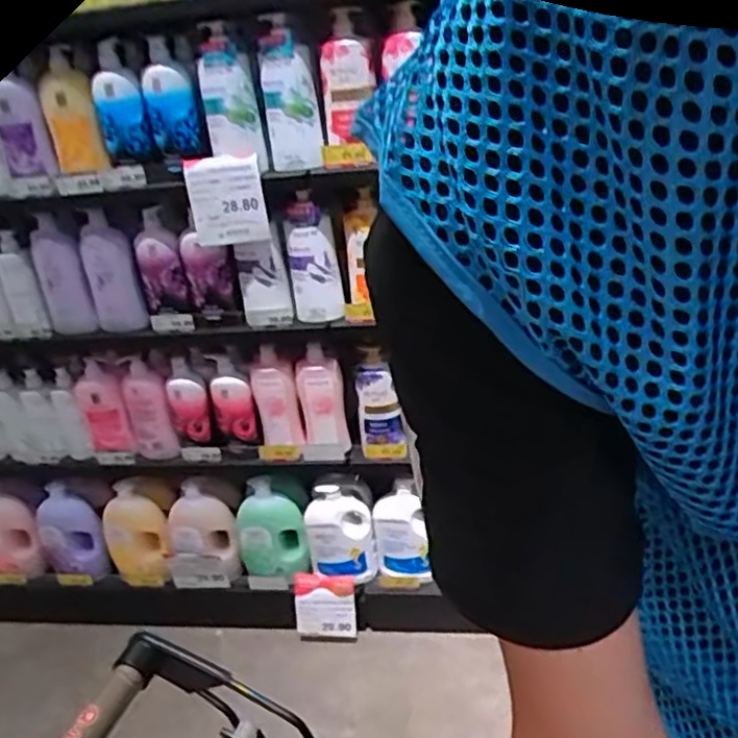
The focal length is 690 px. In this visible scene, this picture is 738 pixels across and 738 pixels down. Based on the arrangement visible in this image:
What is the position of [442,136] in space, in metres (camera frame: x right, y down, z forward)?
(0.024, -0.075, 0.223)

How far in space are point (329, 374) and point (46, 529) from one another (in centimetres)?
92.6

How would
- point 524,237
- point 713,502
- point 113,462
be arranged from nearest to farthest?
point 524,237
point 713,502
point 113,462

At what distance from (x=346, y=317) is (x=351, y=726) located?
2.978 feet

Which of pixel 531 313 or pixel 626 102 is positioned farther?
pixel 531 313

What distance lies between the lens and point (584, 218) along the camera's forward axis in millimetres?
213

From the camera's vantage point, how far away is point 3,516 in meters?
1.791

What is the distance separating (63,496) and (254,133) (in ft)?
3.618

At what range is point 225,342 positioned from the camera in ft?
4.926

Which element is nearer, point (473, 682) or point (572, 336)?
point (572, 336)

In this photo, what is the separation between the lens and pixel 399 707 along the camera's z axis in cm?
153.6

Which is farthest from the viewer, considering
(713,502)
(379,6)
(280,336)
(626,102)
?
(280,336)

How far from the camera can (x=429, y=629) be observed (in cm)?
170.6

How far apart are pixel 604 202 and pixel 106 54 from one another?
1.192 metres

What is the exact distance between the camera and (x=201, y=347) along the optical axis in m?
1.472

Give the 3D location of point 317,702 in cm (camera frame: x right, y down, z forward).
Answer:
(-12.0, 77.4, 160.1)

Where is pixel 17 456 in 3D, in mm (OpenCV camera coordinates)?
(-892, 221, 1747)

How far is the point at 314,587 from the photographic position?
165.8 centimetres

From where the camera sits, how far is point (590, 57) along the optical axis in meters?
0.195

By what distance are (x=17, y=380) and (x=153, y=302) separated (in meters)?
0.560

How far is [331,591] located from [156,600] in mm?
481

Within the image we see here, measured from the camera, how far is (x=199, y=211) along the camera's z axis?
1250mm

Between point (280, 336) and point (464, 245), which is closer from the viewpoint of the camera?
point (464, 245)
